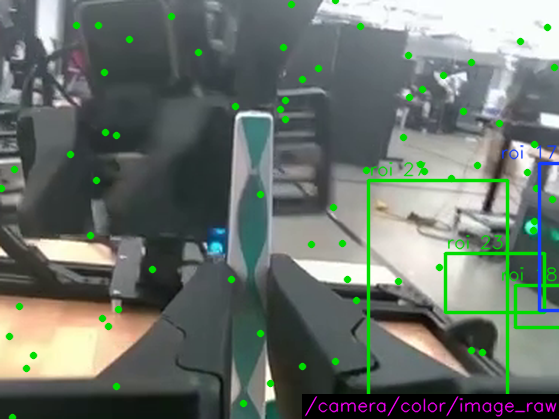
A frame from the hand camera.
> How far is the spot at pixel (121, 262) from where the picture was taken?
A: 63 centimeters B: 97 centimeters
A
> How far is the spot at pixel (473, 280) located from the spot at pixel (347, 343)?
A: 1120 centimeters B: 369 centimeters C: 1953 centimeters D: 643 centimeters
B
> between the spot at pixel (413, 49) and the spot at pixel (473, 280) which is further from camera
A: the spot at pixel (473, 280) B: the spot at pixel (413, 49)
B
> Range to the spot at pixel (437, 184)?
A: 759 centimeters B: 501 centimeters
B
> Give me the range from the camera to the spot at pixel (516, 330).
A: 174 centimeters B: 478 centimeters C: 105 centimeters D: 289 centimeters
D
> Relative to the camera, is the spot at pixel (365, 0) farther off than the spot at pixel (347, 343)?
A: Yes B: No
A
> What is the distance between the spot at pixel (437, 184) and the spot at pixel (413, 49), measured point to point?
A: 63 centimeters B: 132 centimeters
B
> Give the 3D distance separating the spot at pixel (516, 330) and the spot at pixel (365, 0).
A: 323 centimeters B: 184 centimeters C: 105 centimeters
A
